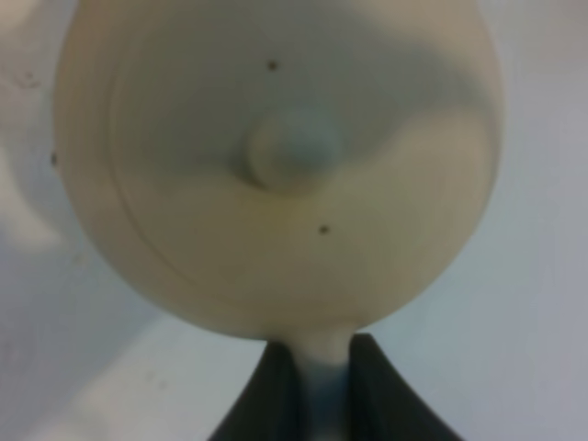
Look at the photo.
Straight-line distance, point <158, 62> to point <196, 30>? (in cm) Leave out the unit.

1.3

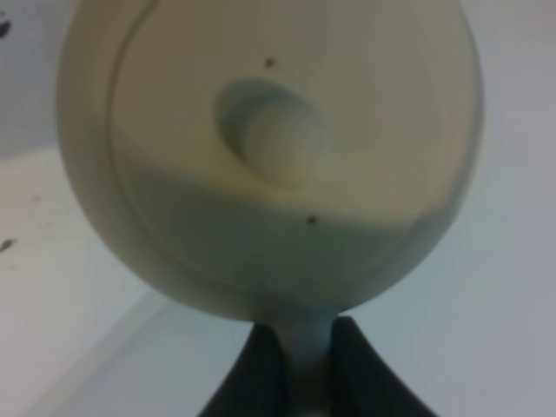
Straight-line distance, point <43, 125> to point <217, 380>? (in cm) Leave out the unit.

30.8

